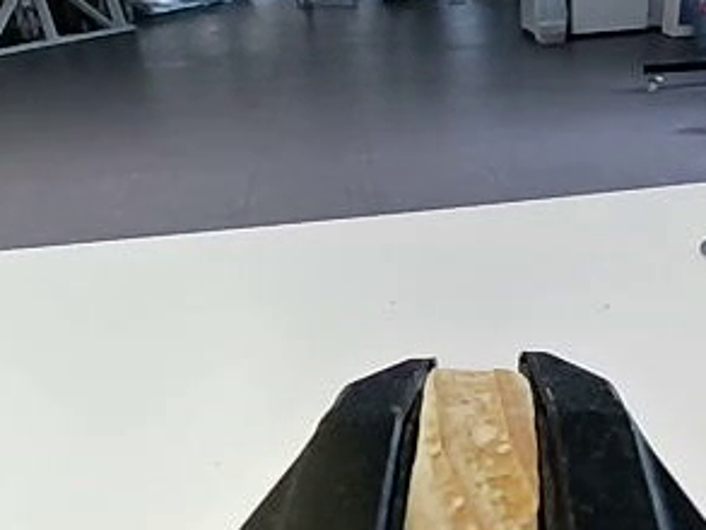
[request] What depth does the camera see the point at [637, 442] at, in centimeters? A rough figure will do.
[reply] 7 centimeters
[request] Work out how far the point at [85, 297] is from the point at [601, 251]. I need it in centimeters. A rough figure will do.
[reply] 29 centimeters
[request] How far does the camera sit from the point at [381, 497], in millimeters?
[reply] 68 millimeters
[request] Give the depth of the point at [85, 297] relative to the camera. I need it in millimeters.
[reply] 436 millimeters
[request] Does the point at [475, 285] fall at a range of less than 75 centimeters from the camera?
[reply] yes
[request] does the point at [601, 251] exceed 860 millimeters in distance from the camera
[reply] no
